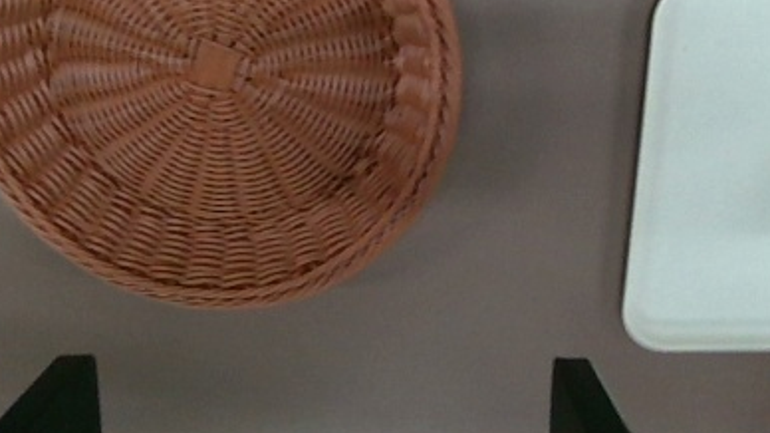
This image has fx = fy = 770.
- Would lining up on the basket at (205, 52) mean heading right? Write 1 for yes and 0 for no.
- 0
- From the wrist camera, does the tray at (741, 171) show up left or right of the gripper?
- right
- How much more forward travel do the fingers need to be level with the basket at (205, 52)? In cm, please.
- about 32.5 cm
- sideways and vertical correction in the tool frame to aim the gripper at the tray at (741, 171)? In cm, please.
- right 24.8 cm; down 3.8 cm
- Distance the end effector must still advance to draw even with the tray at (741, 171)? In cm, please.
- about 34.2 cm
